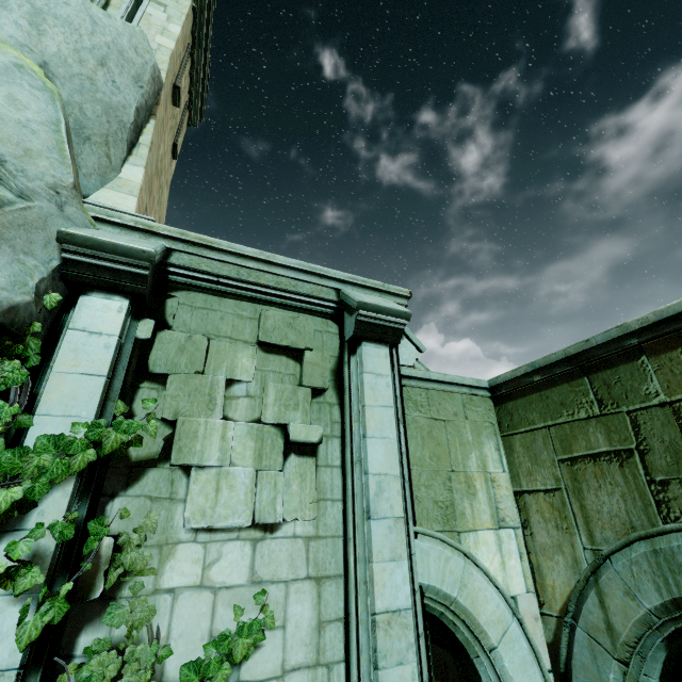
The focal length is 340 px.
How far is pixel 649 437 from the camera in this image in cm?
432

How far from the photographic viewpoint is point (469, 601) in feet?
15.3

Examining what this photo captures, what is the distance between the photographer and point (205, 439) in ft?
13.0

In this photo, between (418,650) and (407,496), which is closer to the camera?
(418,650)

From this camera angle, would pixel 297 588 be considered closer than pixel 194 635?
No

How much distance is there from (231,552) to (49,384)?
253cm

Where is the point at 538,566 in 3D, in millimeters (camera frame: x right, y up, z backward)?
(3086, -3519, -5324)

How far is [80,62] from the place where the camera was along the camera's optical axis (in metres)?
5.00

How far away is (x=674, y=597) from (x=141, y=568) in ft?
18.6

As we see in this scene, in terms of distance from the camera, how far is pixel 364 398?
4727mm

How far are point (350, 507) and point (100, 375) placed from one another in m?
3.17

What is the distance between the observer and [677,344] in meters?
4.22

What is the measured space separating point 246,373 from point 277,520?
1824 millimetres

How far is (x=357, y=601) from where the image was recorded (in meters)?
3.83

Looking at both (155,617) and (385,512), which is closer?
(155,617)

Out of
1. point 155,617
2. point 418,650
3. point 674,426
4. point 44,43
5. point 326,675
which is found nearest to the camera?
point 155,617

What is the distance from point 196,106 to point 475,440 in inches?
518

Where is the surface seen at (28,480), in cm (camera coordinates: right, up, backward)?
(-264, -117, -287)

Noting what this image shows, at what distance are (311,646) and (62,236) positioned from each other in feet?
16.7

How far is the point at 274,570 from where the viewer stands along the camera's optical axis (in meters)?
3.79

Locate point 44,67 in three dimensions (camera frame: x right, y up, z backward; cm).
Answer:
(-396, 364, -455)

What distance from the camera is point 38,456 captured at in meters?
2.96

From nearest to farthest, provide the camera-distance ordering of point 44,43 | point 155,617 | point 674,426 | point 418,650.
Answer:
point 155,617
point 418,650
point 674,426
point 44,43
